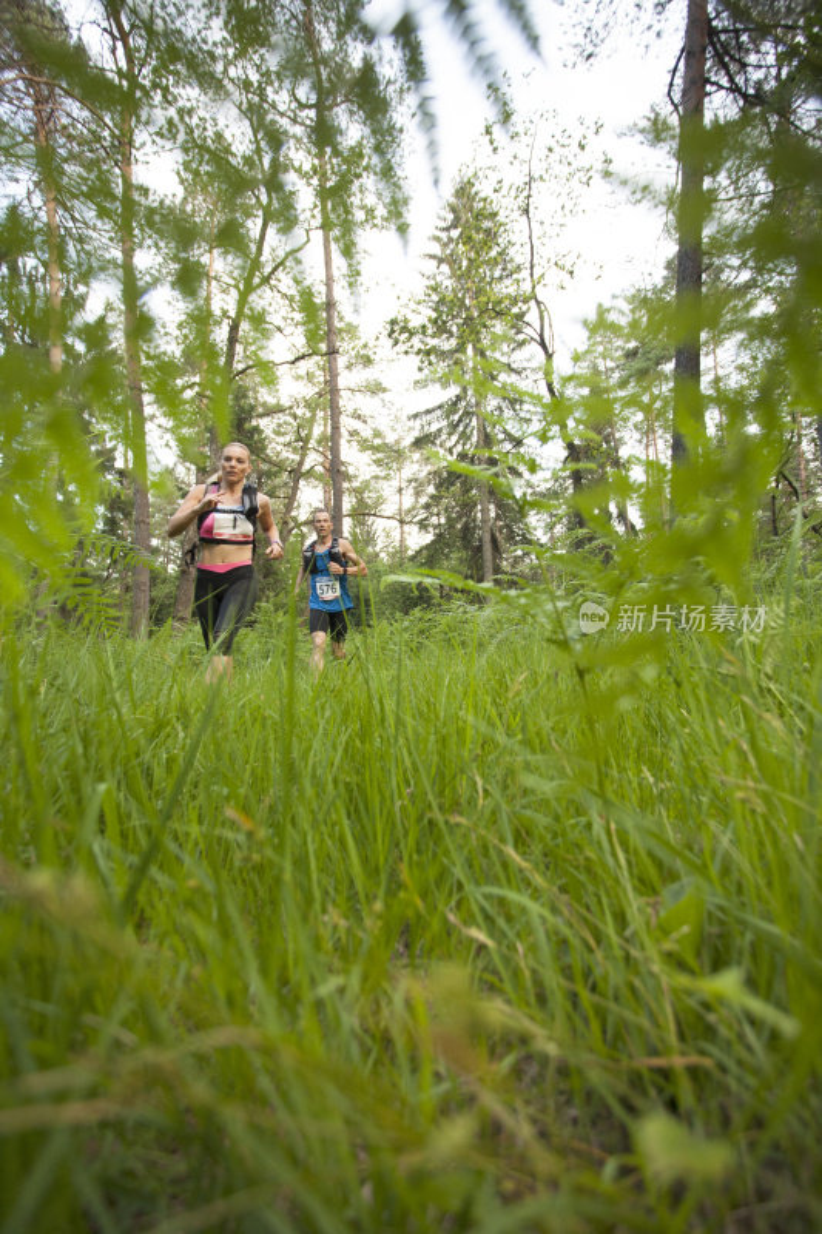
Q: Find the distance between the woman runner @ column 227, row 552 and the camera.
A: 158.7 inches
